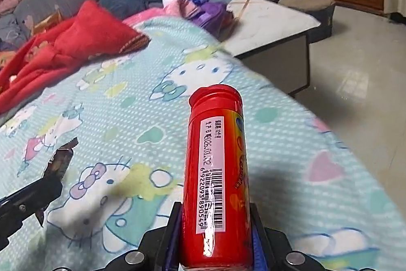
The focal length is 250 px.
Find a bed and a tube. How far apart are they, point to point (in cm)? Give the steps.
Bed: pixel (119, 126), depth ≈ 26.1 cm
Tube: pixel (217, 175), depth ≈ 10.3 cm
Gap across the image ≈ 11.2 cm
Depth gap = 26.1 - 10.3 = 15.8 cm
Total distance = √(gap across the image² + depth gap²) = √(11.2² + 15.8²) = 19.4 cm
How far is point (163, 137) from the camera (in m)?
0.230
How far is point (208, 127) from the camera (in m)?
0.119
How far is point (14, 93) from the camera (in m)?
0.396
